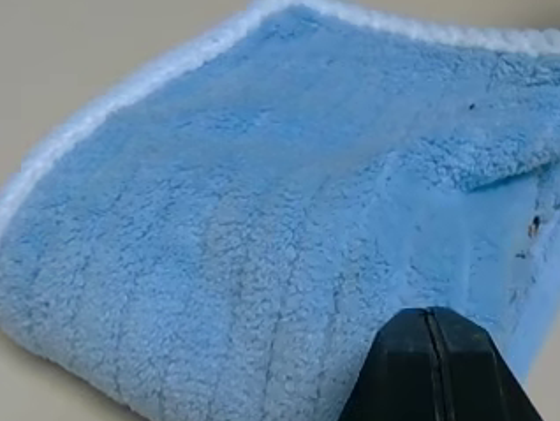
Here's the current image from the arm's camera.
camera range to pixel (485, 233):
5.9 in
camera range to pixel (92, 55):
11.5 in
camera range to pixel (162, 192):
6.6 in
camera range to pixel (219, 319):
6.0 in
camera range to pixel (495, 147):
6.1 in
camera range to pixel (529, 342):
7.3 in
pixel (252, 354) observed depth:
5.8 in
spatial distance pixel (219, 319) to pixel (252, 354):
0.4 in
